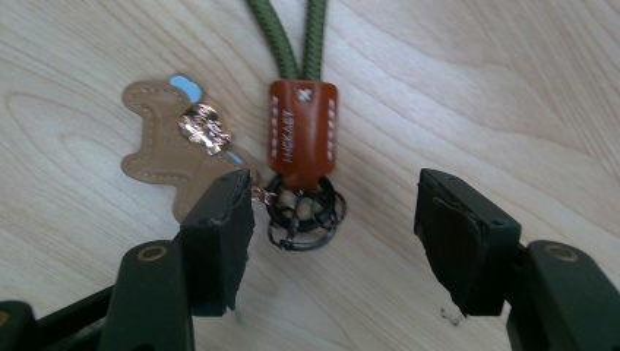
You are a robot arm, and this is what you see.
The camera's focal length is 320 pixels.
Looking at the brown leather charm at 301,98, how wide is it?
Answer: 24 mm
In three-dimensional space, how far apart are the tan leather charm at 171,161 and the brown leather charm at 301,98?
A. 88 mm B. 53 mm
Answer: B.
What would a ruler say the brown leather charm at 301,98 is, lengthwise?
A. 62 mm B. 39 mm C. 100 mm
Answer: B.
